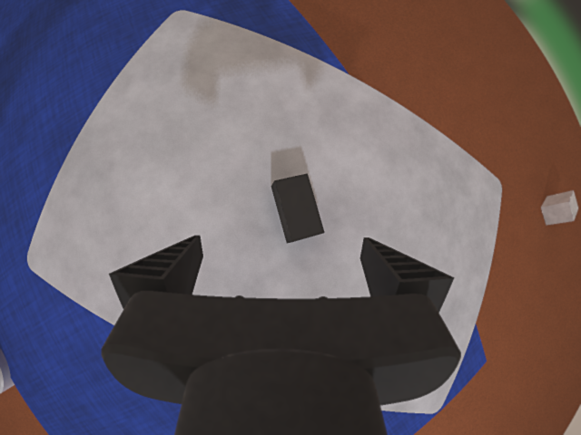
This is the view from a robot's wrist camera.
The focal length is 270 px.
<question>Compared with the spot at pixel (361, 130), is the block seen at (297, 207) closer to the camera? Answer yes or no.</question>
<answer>Yes</answer>
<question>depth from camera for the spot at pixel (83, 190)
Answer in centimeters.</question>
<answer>25.0 cm</answer>
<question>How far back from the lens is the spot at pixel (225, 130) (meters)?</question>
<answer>0.296 m</answer>
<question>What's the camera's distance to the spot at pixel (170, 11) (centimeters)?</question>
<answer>30.1 cm</answer>
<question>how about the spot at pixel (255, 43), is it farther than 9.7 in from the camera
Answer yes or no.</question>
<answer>Yes</answer>
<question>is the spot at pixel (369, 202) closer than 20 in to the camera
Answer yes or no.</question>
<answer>Yes</answer>
